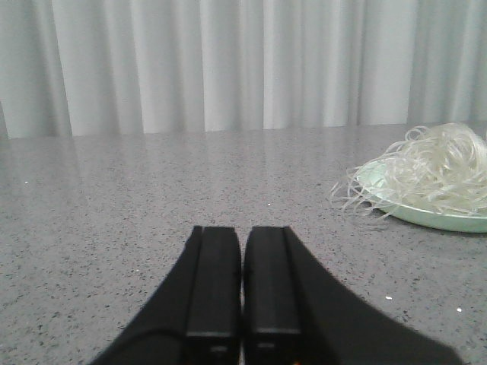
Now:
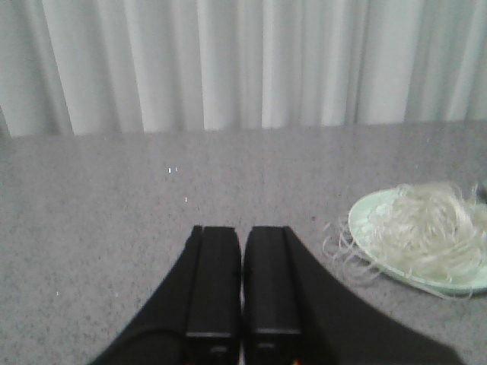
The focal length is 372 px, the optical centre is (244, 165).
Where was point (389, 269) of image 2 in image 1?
[404, 207]
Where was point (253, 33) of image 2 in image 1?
[254, 33]
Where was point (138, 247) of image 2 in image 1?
[130, 207]
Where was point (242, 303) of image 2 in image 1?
on the gripper
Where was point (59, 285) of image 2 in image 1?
[40, 235]
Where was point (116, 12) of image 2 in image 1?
[122, 13]
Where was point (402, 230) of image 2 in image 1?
[415, 166]
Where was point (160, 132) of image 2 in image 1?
[160, 134]
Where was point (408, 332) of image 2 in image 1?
on the gripper
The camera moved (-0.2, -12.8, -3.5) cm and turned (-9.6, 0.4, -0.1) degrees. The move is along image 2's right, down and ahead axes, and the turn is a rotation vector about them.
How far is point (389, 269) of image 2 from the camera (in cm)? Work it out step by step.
In image 1: (404, 207)
Lens distortion: small
With the camera's turn undone = (404, 207) rotated by (9.6, -0.4, 0.1) degrees = (400, 145)
Parallax in y = 145 - 269 = -124 px
Pixels from centre = 145 - 165 = -20 px
Depth = (focal length * move down - pixels from centre * move ahead) / parallax = (372 * (-12.8) - (-20) * (-3.5)) / (-124) = (-4761.6 - 70) / (-124) = -4831.6 / (-124) = 39.0 cm
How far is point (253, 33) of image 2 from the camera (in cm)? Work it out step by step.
In image 1: (254, 33)
Lens distortion: small
With the camera's turn undone = (254, 33) rotated by (9.6, -0.4, 0.1) degrees = (252, -42)
Parallax in y = -42 - 33 = -75 px
Pixels from centre = -42 - 165 = -207 px
Depth = (focal length * move down - pixels from centre * move ahead) / parallax = (372 * (-12.8) - (-207) * (-3.5)) / (-75) = (-4761.6 - 724.5) / (-75) = -5486.1 / (-75) = 73.1 cm
